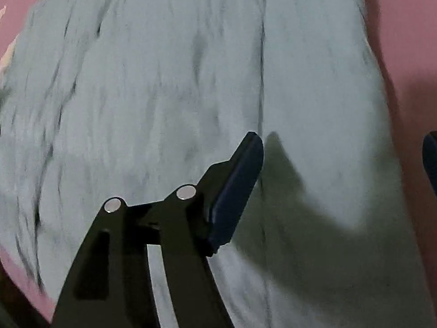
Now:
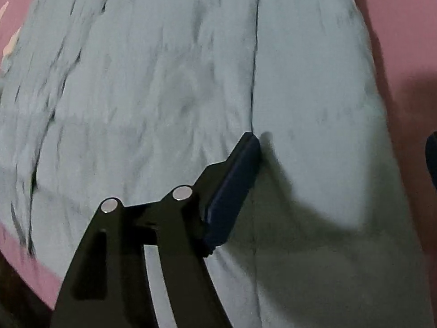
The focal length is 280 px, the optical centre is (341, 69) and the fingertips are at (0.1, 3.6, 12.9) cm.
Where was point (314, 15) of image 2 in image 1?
[324, 57]
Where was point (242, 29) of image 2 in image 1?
[247, 70]
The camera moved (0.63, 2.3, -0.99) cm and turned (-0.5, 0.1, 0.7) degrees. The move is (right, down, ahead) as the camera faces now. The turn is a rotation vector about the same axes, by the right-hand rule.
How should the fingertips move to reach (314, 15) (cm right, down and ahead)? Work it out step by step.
Same point in image 1: (324, 57)
Lens distortion: small
Corrected for the turn = (324, 57) rotated by (0.5, -0.1, -0.7) degrees = (323, 55)
Shift in y = 55 - 15 = 40 px
Pixels from centre = 55 - 69 = -14 px
Depth = (focal length * move down - pixels from centre * move ahead) / shift = (280 * 2.3 - (-14) * (-0.99)) / 40 = (644 - 13.86) / 40 = 630.14 / 40 = 15.8 cm
Right of the camera = (x - centre x) * depth / focal length = (314 - 341) * 15.8 / 280 = -1.5 cm
Down from the camera = (y - centre y) * depth / focal length = (15 - 69) * 15.8 / 280 = -3.0 cm
From the fingertips = (right, down, depth) - fingertips = (-1.5, -3.0, 15.8) - (0.1, 3.6, 12.9) = (-1.6, -6.6, 2.9) cm
Between the fingers? no
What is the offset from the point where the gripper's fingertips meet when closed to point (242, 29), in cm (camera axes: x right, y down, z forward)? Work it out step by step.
Same point in image 1: (247, 70)
Lens distortion: small
Corrected for the turn = (247, 70) rotated by (0.5, -0.1, -0.7) degrees = (246, 69)
Shift in y = 69 - 29 = 40 px
Pixels from centre = 69 - 69 = 0 px
Depth = (focal length * move down - pixels from centre * move ahead) / shift = (280 * 2.3 - 0 * (-0.99)) / 40 = (644 - 0) / 40 = 644 / 40 = 16.1 cm
Right of the camera ≈ -6.0 cm
Down from the camera ≈ -2.4 cm
From the fingertips = (right, down, depth) - fingertips = (-6.0, -2.4, 16.1) - (0.1, 3.6, 12.9) = (-6.1, -6.0, 3.2) cm
Between the fingers? no
